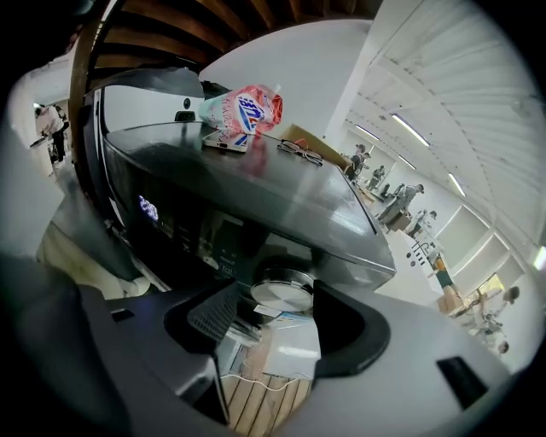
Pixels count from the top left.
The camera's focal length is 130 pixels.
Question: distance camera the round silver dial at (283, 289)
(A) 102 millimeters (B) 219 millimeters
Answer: A

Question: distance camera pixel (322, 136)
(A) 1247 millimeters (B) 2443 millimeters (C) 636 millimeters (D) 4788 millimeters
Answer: A

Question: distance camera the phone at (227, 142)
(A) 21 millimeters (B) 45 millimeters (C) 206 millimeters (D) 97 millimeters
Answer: C

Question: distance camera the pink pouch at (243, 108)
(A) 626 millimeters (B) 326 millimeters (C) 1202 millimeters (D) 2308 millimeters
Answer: B

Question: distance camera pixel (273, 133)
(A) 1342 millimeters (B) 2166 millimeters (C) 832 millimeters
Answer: A

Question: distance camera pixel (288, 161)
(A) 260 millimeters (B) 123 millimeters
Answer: A

